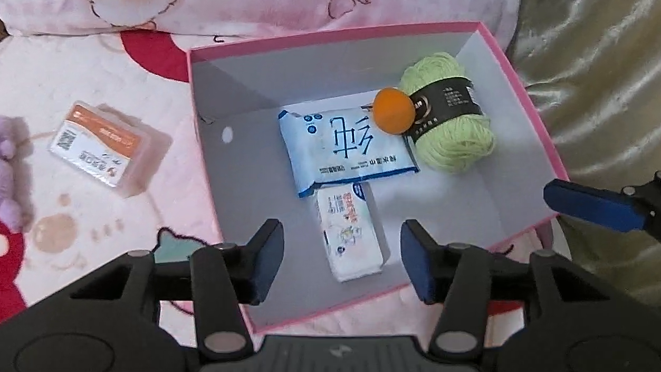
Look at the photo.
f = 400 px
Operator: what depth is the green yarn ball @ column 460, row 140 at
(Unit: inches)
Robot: About 14 inches.
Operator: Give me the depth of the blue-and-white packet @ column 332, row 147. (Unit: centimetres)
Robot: The depth is 36 centimetres.
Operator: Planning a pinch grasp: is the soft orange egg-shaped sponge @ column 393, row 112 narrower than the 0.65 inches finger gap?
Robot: No.
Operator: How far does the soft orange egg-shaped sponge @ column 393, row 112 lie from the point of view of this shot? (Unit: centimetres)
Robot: 36 centimetres.
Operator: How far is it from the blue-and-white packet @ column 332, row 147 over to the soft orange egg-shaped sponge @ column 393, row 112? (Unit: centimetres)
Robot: I'd say 7 centimetres.
